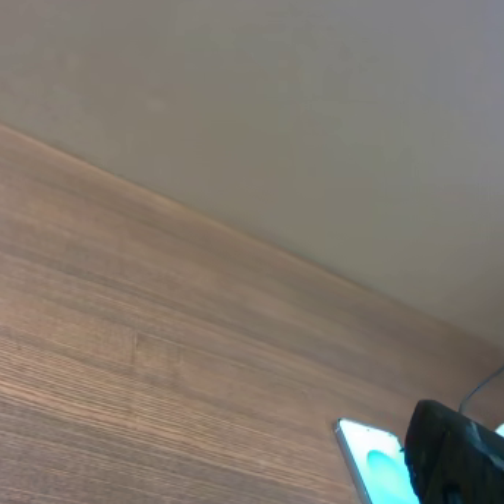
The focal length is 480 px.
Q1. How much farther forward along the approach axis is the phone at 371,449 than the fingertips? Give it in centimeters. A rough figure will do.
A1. Around 21 centimeters

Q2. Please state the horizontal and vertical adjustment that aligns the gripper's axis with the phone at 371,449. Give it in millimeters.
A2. 157 millimeters right / 249 millimeters down

